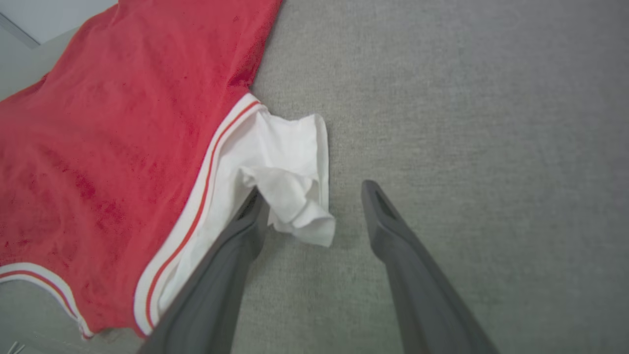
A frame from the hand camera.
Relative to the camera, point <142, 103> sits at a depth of 0.20 meters.
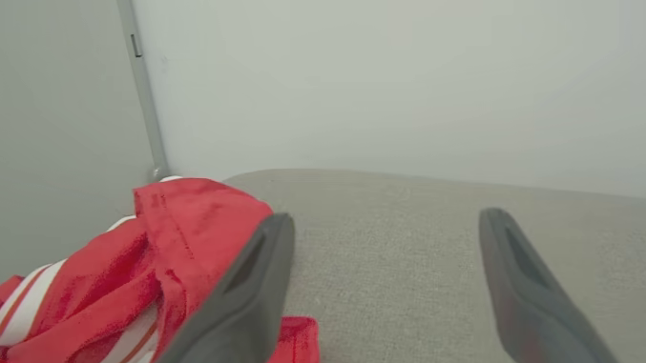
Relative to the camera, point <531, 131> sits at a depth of 0.64 meters.
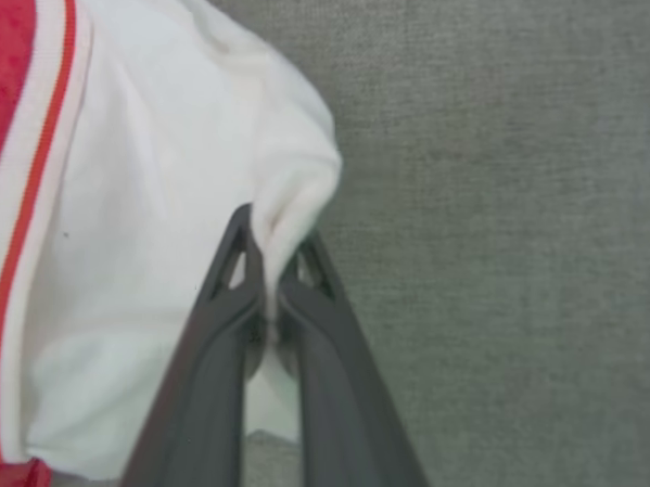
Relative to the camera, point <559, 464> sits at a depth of 0.15 meters.
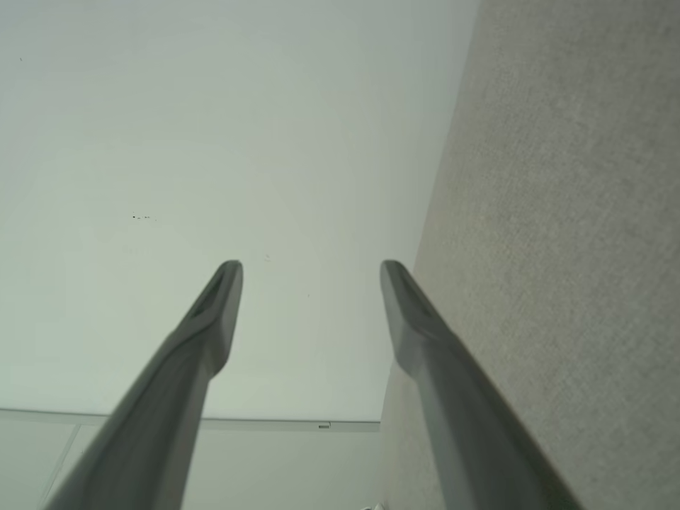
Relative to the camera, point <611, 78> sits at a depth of 0.17 meters.
